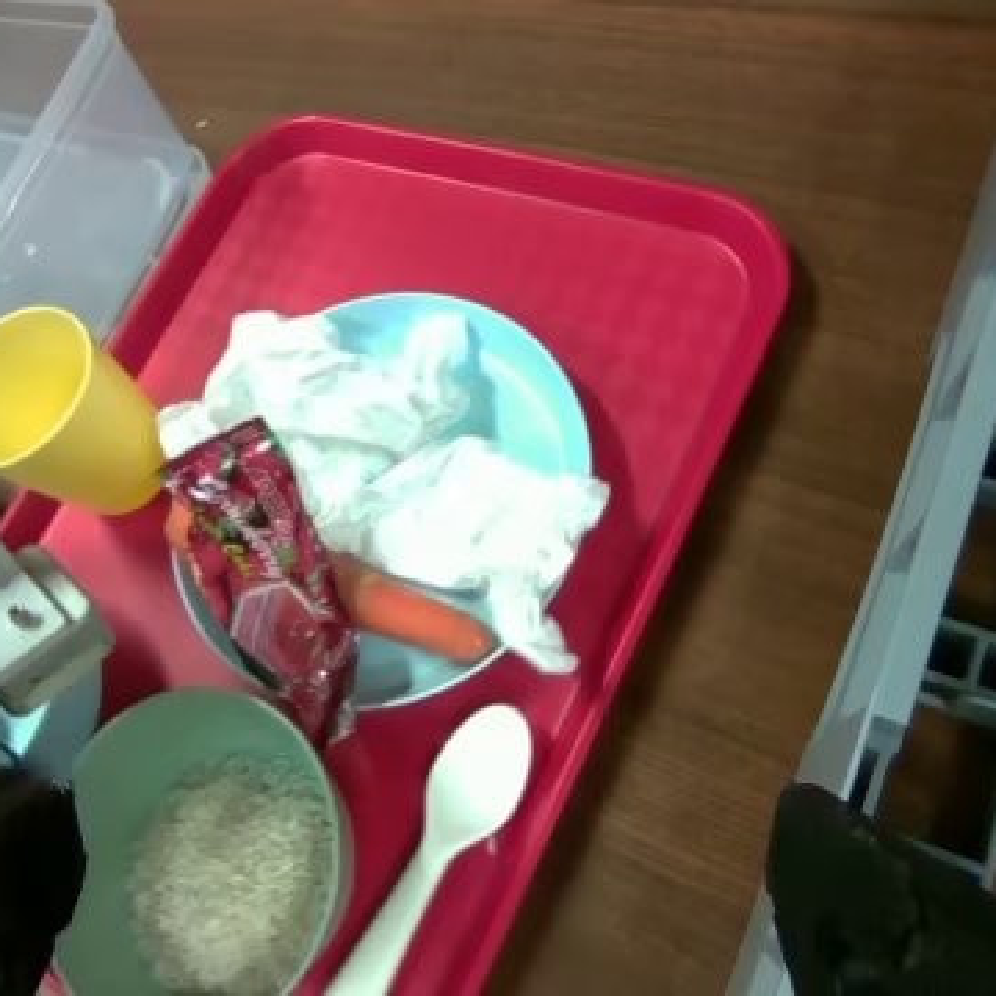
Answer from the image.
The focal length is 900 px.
Approach-axis distance from fingertips to the plate located at <527, 416>, please. In cm, please. Answer: 27.7 cm.
Approach-axis distance from fingertips to the red shiny wrapper located at <264, 571>, please. In cm, please. Answer: 23.5 cm.
Approach-axis distance from fingertips to the red tray located at <632, 264>, please. In cm, please. Answer: 33.2 cm.
Approach-axis distance from fingertips to the cup located at <23, 363>, please. In cm, please. Answer: 31.7 cm.
What left-right shift would put the TCP in line with the red shiny wrapper located at <264, 571>? In cm, please. Answer: 6.1 cm to the left.
Which direction, left or right, aligns the end effector with the cup located at <23, 363>? Answer: Left.
Say whether the arm needs to shift left or right to align with the red tray located at <632, 264>. Answer: Right.
